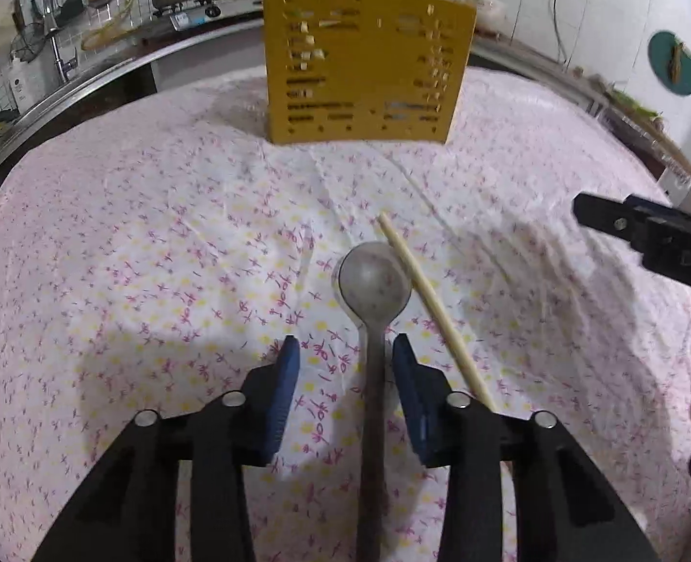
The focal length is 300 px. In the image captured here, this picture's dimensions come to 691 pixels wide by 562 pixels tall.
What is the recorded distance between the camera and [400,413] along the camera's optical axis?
115mm

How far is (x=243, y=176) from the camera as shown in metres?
0.188

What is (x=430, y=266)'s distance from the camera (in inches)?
6.17

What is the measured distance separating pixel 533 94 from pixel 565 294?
1.491 feet

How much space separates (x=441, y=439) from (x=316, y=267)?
0.105 m

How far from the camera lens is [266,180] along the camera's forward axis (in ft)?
0.611

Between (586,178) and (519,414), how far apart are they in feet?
0.937

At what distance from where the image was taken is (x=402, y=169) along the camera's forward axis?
0.665ft

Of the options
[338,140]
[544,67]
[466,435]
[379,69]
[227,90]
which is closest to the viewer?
[466,435]

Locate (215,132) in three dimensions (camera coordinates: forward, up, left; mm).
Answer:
(216, 125, 111)

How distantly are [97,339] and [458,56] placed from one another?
0.300 metres

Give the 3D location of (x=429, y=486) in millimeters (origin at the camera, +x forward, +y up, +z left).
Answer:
(97, -84, -34)

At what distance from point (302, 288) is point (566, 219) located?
0.705 feet

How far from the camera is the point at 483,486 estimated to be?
4.7cm

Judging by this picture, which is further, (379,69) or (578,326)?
(379,69)

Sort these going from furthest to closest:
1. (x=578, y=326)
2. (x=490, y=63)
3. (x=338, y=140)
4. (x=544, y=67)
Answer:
1. (x=490, y=63)
2. (x=544, y=67)
3. (x=338, y=140)
4. (x=578, y=326)

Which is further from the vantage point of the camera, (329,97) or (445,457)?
(329,97)

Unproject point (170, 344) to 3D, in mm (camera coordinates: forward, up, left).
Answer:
(122, -30, 82)

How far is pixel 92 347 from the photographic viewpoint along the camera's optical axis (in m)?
0.113

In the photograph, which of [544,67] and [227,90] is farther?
[544,67]

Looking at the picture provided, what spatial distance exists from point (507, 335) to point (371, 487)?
3.90 inches

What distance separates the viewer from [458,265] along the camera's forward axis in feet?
0.520

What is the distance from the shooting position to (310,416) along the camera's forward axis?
112 mm
